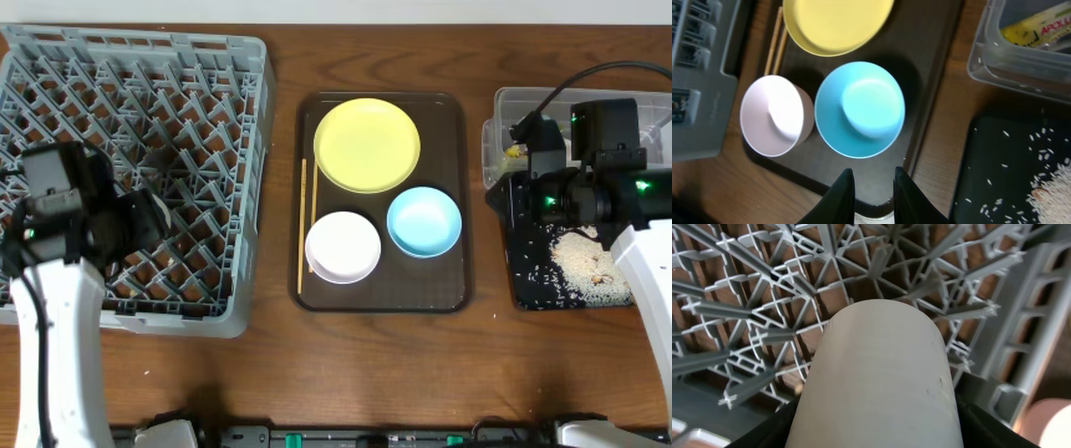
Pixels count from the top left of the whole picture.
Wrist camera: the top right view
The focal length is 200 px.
**Up-down offset from the TCP line to the yellow wrapper at [1040, 31], per the wrist camera? Use centimetres.**
up 6.0 cm

**How far past the fingertips, in the pointing direction, is the yellow wrapper at [1040, 31]? Use centimetres.**
15.2 cm

**Could you tell me how far to the left or right the yellow wrapper at [1040, 31] is from the fingers? Use centimetres.**
right 17.5 cm

